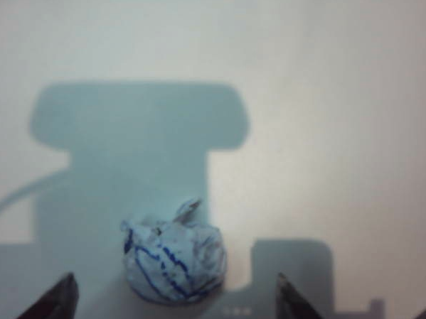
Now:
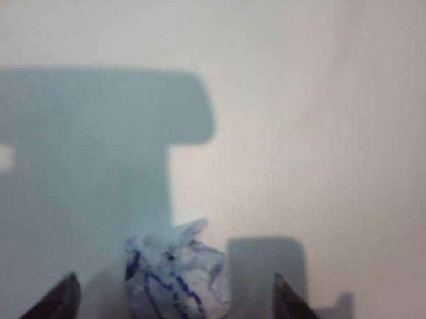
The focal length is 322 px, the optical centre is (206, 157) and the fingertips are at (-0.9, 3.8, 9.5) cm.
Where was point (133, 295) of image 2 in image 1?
[129, 269]
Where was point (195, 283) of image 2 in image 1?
[180, 252]
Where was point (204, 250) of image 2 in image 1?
[197, 226]
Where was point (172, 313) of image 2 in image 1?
[162, 281]
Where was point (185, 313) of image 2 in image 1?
[173, 280]
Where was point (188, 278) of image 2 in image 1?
[174, 248]
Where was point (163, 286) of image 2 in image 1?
[152, 257]
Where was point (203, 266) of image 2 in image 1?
[192, 238]
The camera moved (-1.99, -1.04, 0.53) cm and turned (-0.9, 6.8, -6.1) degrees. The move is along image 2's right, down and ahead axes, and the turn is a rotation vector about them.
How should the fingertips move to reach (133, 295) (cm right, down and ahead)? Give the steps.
Same point in image 1: (129, 269)
Lens distortion: small
Without the rotation = (129, 269) rotated by (0.9, -6.8, 6.1) degrees = (76, 256)
Parallax in x = 76 - 133 = -57 px
Pixels from centre = 76 - 206 = -130 px
Depth = (focal length * move right - pixels from centre * move ahead) / parallax = (322 * (-1.99) - (-130) * 0.53) / (-57) = (-640.78 - (-68.9)) / (-57) = -571.88 / (-57) = 10.0 cm
Right of the camera = (x - centre x) * depth / focal length = (133 - 206) * 10.0 / 322 = -2.3 cm
Down from the camera = (y - centre y) * depth / focal length = (295 - 157) * 10.0 / 322 = 4.3 cm
From the fingertips = (right, down, depth) - fingertips = (-2.3, 4.3, 10.0) - (-0.9, 3.8, 9.5) = (-1.4, 0.5, 0.5) cm
Between the fingers? yes
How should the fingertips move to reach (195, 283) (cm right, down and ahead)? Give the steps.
Same point in image 1: (180, 252)
Lens distortion: small
Without the rotation = (180, 252) rotated by (0.9, -6.8, 6.1) degrees = (131, 243)
Parallax in x = 131 - 195 = -64 px
Pixels from centre = 131 - 206 = -75 px
Depth = (focal length * move right - pixels from centre * move ahead) / parallax = (322 * (-1.99) - (-75) * 0.53) / (-64) = (-640.78 - (-39.75)) / (-64) = -601.03 / (-64) = 9.4 cm
Right of the camera = (x - centre x) * depth / focal length = (195 - 206) * 9.4 / 322 = -0.3 cm
Down from the camera = (y - centre y) * depth / focal length = (283 - 157) * 9.4 / 322 = 3.7 cm
From the fingertips = (right, down, depth) - fingertips = (-0.3, 3.7, 9.4) - (-0.9, 3.8, 9.5) = (0.6, -0.1, -0.1) cm
Between the fingers? yes
